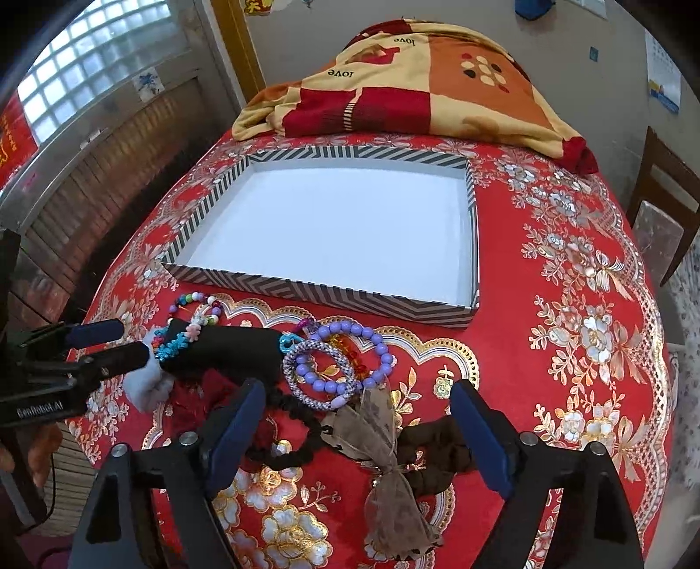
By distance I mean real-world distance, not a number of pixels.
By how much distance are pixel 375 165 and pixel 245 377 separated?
0.305m

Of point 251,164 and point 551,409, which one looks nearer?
point 551,409

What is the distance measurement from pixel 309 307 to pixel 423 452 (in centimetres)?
15.4

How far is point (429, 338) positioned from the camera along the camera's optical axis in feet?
0.696

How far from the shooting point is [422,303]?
7.41 inches

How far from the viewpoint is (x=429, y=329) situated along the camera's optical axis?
0.708ft

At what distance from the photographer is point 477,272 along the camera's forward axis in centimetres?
19.5

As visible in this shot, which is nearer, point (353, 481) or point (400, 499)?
point (400, 499)

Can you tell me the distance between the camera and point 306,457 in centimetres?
16.4

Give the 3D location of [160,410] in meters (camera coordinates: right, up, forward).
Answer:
(-0.193, -0.101, 0.208)

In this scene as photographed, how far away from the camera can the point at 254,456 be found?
16.6 cm

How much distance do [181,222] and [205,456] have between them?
0.420 m

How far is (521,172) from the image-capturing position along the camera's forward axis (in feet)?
1.029

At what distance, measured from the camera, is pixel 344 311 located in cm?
23.4

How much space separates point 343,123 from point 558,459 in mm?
505

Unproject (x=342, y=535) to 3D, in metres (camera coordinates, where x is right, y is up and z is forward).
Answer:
(-0.007, -0.163, 0.145)

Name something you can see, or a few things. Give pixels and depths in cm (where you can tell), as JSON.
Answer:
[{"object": "purple bead bracelet", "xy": [385, 359]}, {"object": "red flowered table", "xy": [582, 280], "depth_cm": 21.5}, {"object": "dark brown braided hair tie", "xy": [437, 447]}, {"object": "striped box", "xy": [332, 298], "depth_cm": 21.8}, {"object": "silver woven bangle", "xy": [321, 377]}]

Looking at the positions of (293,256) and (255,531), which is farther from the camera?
(293,256)
